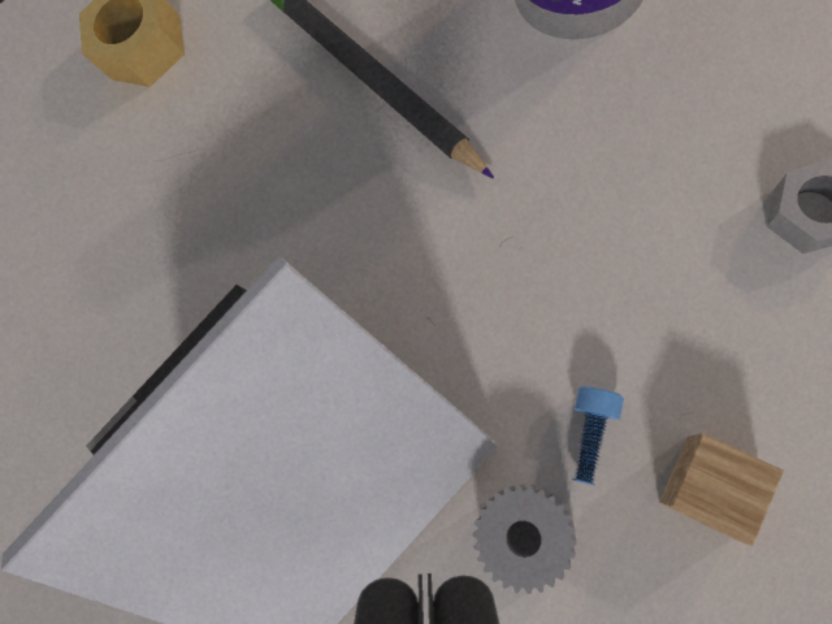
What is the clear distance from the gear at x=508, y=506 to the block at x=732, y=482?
About 2.9 cm
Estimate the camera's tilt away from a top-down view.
About 18°
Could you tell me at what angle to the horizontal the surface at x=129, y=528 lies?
About 55°
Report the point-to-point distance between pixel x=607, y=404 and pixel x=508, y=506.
About 4.6 cm
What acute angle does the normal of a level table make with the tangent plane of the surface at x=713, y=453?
About 90°
